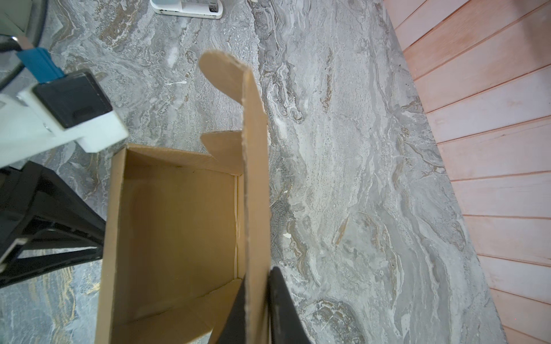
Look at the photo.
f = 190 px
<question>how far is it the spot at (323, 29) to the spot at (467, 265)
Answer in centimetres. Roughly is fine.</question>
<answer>roughly 51 centimetres</answer>
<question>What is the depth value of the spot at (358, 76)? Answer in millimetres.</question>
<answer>roughly 379 millimetres</answer>
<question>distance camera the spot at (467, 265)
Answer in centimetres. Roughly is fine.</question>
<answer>roughly 38 centimetres</answer>
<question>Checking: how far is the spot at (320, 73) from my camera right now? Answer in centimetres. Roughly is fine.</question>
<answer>roughly 36 centimetres</answer>
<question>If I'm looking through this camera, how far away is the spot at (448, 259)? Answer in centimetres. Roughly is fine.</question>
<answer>roughly 37 centimetres</answer>
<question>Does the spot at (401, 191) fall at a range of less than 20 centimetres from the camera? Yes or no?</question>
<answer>no</answer>
